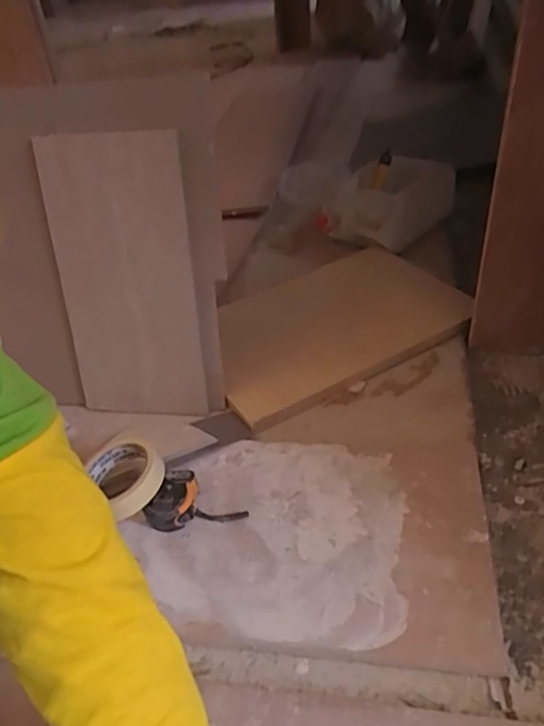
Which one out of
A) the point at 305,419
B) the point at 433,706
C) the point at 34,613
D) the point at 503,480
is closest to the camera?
the point at 34,613

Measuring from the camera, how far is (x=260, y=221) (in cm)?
125.2

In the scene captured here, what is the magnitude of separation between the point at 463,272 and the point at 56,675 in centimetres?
110.8

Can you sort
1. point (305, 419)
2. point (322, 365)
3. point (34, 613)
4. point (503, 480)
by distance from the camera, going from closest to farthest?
point (34, 613), point (503, 480), point (305, 419), point (322, 365)

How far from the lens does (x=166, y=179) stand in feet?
2.14

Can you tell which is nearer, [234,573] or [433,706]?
[433,706]

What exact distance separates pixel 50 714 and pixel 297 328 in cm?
69.1

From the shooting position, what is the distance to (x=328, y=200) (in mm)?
1170

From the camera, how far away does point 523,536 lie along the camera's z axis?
0.60 m

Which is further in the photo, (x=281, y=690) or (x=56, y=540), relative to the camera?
(x=281, y=690)

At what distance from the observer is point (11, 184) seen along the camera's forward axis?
722 mm

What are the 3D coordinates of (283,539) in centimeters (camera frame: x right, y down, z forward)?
(1.2, 18.7, 61.5)

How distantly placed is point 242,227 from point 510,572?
0.88 metres

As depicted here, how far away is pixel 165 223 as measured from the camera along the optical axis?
2.214 ft

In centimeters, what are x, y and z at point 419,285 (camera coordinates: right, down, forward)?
(25.0, -13.1, 98.9)

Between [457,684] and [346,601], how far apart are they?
0.11 metres

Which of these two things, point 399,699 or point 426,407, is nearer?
point 399,699

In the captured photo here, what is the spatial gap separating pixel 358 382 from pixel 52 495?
555mm

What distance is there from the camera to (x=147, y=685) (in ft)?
1.03

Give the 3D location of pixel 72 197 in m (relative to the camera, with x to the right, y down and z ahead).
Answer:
(-0.240, -0.199, 0.697)

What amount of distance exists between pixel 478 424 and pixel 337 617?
0.32m

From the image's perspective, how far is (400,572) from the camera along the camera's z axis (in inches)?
22.36

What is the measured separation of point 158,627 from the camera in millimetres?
335
